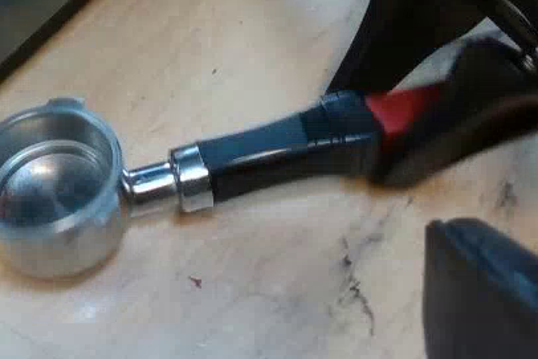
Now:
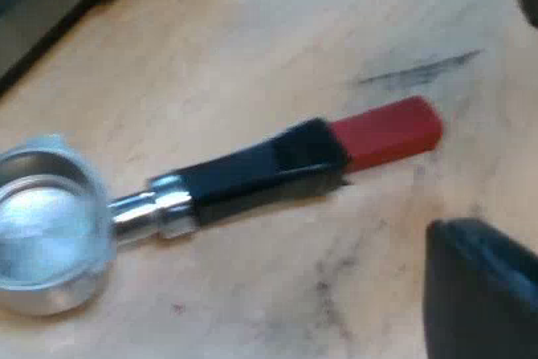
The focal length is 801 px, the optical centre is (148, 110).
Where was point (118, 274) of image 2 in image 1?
[136, 246]
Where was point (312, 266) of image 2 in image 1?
[337, 242]
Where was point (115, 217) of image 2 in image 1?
[135, 187]
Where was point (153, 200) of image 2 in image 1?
[174, 172]
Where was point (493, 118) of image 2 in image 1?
hidden
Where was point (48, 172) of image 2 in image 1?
[67, 138]
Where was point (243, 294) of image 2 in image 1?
[264, 269]
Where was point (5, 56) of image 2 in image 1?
[28, 21]
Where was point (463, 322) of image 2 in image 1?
on the gripper
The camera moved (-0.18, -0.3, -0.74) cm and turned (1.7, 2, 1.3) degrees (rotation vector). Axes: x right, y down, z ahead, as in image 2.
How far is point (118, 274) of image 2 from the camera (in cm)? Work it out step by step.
In image 1: (136, 246)
Lens distortion: small
With the camera's turn undone = (136, 246) rotated by (-1.7, -2, -1.3) degrees = (111, 271)
Shift in x = 111 - 118 = -7 px, too small to triangulate
Depth ≈ 32.4 cm
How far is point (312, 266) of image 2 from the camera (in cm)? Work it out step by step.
In image 1: (337, 242)
Lens distortion: small
With the camera's turn undone = (337, 242) rotated by (-1.7, -2, -1.3) degrees = (312, 261)
Shift in y = 261 - 266 = -5 px, too small to triangulate
Depth ≈ 32.9 cm
